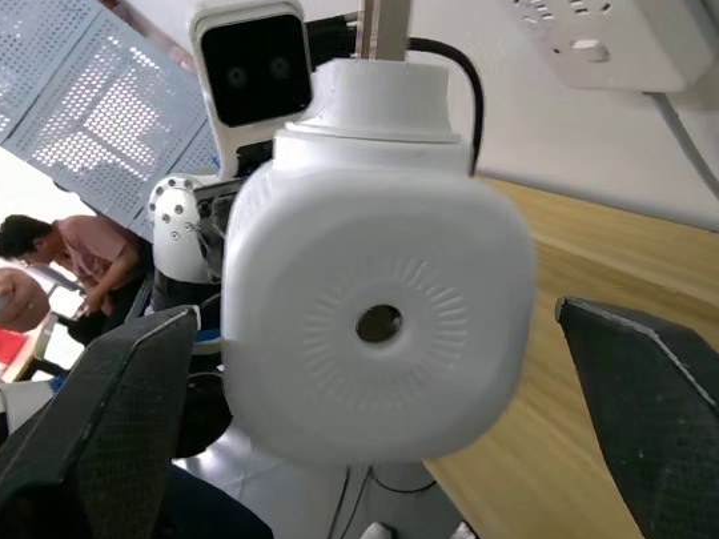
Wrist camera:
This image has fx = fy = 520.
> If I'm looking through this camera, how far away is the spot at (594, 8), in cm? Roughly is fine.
24 cm or so.
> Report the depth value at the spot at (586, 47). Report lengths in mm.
Its depth is about 270 mm.
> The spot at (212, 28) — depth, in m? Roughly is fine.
Around 0.19 m.
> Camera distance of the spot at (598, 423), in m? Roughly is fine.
I'd say 0.09 m.
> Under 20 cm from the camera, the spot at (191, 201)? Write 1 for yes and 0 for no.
0
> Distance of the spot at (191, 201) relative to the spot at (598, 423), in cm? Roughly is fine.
~26 cm
